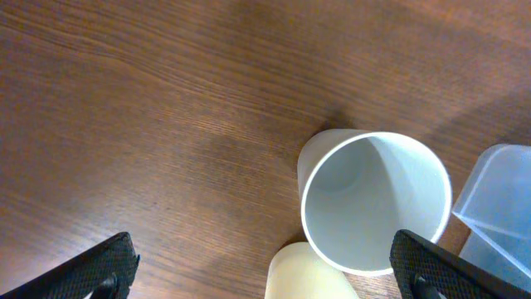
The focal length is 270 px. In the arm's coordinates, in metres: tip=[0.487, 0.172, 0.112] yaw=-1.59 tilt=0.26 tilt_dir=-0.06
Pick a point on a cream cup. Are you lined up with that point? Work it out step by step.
Cream cup: pixel (307, 274)
Going straight down, the gripper lands at: (263, 161)
Error right in the picture ≈ 0.029 m
Error up in the picture ≈ -0.064 m
Picture right, in the arm's axes = (cos(yaw), sin(yaw)) = (cos(-1.59), sin(-1.59)) = (-0.019, -1.000)
Picture up, in the arm's axes = (-sin(yaw), cos(yaw)) = (1.000, -0.019)
Move = error right × picture right + error up × picture up = 0.029 × (-0.019, -1.000) + (-0.064) × (1.000, -0.019) = (-0.065, -0.028) m
Target = tip + move = (0.487, 0.172) + (-0.065, -0.028) = (0.422, 0.144) m
Length of the move = √((-0.065)² + (-0.028)²) = 0.071 m
Lined up (within 0.02 m)? 0.071 ≥ 0.02, so no
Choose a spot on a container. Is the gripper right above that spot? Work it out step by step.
Container: pixel (498, 207)
Going straight down, the gripper lands at: (263, 161)
Error right in the picture ≈ 0.184 m
Error up in the picture ≈ -0.031 m
Picture right, in the arm's axes = (cos(yaw), sin(yaw)) = (cos(-1.59), sin(-1.59)) = (-0.019, -1.000)
Picture up, in the arm's axes = (-sin(yaw), cos(yaw)) = (1.000, -0.019)
Move = error right × picture right + error up × picture up = 0.184 × (-0.019, -1.000) + (-0.031) × (1.000, -0.019) = (-0.034, -0.183) m
Target = tip + move = (0.487, 0.172) + (-0.034, -0.183) = (0.453, -0.011) m
Length of the move = √((-0.034)² + (-0.183)²) = 0.186 m
Lined up (within 0.02 m)? 0.186 ≥ 0.02, so no
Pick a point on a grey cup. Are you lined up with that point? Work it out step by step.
Grey cup: pixel (374, 199)
Going straight down, the gripper lands at: (263, 161)
Error right in the picture ≈ 0.079 m
Error up in the picture ≈ -0.020 m
Picture right, in the arm's axes = (cos(yaw), sin(yaw)) = (cos(-1.59), sin(-1.59)) = (-0.019, -1.000)
Picture up, in the arm's axes = (-sin(yaw), cos(yaw)) = (1.000, -0.019)
Move = error right × picture right + error up × picture up = 0.079 × (-0.019, -1.000) + (-0.020) × (1.000, -0.019) = (-0.022, -0.079) m
Target = tip + move = (0.487, 0.172) + (-0.022, -0.079) = (0.465, 0.093) m
Length of the move = √((-0.022)² + (-0.079)²) = 0.082 m
Lined up (within 0.02 m)? 0.082 ≥ 0.02, so no
